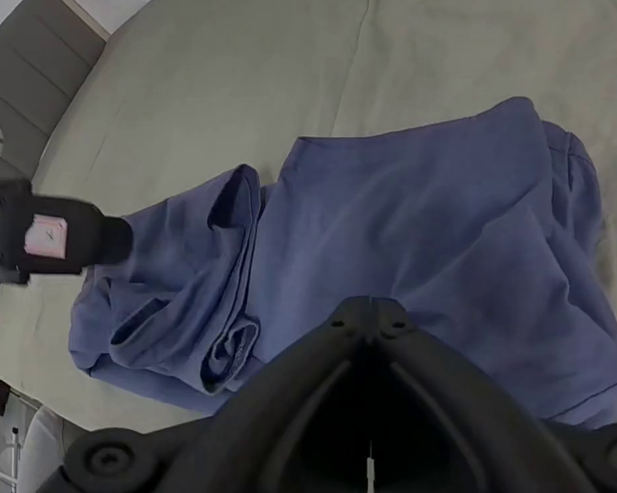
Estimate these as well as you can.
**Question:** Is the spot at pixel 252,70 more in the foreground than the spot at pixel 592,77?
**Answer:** No.

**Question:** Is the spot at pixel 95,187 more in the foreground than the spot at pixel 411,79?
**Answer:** No.

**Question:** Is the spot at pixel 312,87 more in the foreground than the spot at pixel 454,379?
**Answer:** No.

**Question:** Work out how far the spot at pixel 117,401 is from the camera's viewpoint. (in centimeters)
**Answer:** It's roughly 32.0 cm from the lens.

